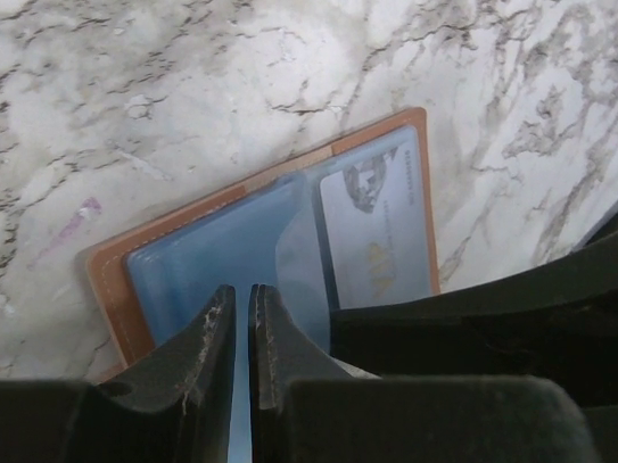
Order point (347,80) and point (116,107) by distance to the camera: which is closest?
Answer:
Point (116,107) is nearer.
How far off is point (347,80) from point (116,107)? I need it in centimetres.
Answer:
It's about 9.4 centimeters.
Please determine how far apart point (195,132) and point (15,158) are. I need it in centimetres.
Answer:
Approximately 5.4 centimeters.
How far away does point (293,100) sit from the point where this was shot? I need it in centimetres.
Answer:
18.0 centimeters from the camera.
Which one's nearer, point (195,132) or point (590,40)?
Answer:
point (195,132)
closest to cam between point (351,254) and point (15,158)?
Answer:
Going with point (15,158).
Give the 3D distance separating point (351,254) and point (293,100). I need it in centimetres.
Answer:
Best guess: 6.6 centimeters.
